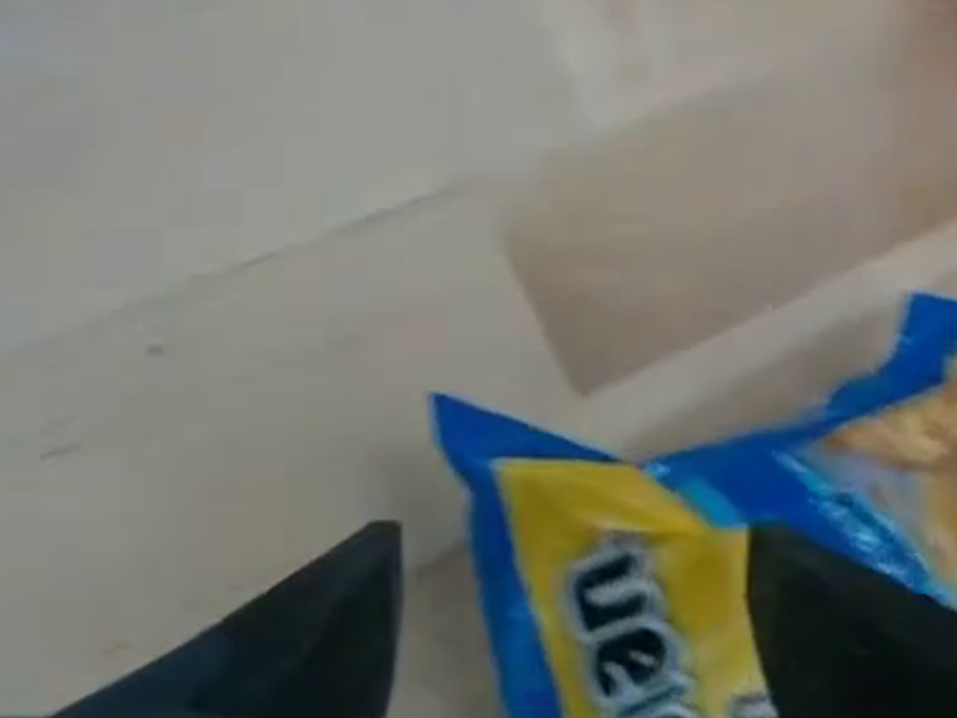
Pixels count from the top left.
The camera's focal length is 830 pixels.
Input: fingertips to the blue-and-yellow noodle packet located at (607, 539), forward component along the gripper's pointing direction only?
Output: 0.4 inches
